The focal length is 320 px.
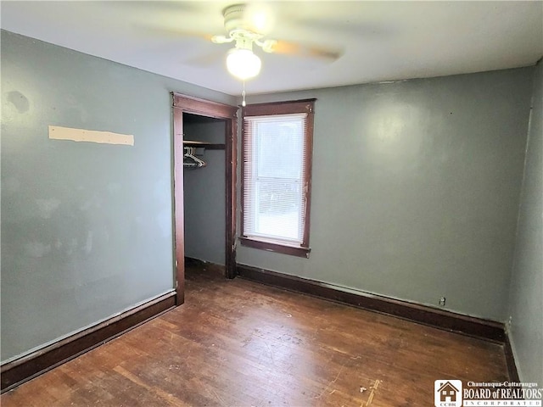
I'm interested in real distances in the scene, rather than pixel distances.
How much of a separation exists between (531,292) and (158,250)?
10.2ft

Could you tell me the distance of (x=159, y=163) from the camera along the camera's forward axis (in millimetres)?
3170

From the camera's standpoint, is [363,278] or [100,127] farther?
[363,278]

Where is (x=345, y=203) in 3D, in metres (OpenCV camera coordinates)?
(0.83, 0.00, 3.54)

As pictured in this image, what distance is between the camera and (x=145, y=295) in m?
3.13

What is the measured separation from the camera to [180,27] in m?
1.95

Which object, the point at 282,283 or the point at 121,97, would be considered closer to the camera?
the point at 121,97

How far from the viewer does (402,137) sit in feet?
10.3

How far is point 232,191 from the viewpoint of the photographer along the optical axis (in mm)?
4191

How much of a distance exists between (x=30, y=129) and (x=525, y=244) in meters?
3.72

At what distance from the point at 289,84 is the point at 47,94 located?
2165 millimetres

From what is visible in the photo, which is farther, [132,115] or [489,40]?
[132,115]

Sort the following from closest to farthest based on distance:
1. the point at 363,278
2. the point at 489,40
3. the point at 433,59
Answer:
the point at 489,40 < the point at 433,59 < the point at 363,278

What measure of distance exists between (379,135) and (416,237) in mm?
1106

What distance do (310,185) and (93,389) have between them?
2.73 m

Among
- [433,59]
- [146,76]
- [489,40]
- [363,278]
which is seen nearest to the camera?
[489,40]

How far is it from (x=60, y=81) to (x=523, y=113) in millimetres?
3683

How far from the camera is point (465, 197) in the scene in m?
2.91

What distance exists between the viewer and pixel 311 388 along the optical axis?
222cm

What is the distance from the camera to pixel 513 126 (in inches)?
106

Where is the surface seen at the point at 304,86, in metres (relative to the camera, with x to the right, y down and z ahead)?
(0.36, -1.28, 3.44)

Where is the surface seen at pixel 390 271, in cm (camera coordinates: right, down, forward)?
(126, 72, 334)

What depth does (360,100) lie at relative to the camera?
334cm
